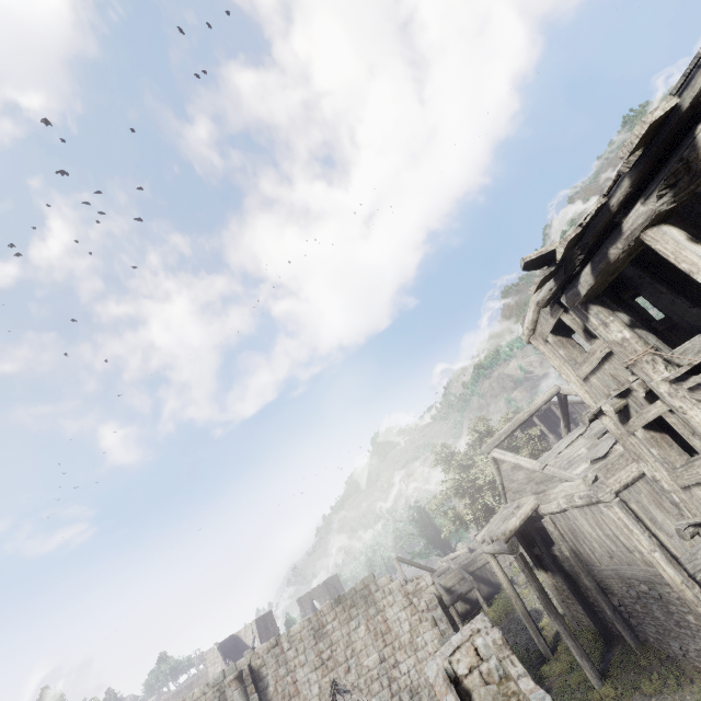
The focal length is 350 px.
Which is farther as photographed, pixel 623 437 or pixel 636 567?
pixel 636 567

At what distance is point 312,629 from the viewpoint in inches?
688

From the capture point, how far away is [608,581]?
12977 millimetres

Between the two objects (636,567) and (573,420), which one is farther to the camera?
(573,420)

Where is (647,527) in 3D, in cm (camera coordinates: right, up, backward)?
(905, -539, -1067)

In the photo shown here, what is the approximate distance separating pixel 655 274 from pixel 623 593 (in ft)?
38.0

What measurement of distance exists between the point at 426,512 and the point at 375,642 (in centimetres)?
3209

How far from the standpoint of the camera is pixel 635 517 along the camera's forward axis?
10.6 meters

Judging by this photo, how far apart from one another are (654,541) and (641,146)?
1113 cm

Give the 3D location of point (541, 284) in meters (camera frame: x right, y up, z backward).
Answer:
(3.97, 1.38, -7.28)

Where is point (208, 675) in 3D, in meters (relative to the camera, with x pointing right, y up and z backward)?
(-17.09, -39.12, -42.22)

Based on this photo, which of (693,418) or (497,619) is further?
(497,619)

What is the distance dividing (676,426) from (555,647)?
16.6 metres

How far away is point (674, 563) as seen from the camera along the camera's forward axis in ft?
32.5

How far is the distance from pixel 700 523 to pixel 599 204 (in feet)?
23.4

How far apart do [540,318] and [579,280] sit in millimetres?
2021

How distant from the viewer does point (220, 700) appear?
54.1 ft

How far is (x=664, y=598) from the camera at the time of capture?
10.6 meters

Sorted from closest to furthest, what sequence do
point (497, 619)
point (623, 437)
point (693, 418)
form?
point (693, 418) < point (623, 437) < point (497, 619)

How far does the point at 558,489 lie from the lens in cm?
1329

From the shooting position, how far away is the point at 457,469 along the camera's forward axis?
27484mm

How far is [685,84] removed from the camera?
4449mm

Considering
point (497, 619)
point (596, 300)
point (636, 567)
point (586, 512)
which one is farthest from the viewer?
point (497, 619)
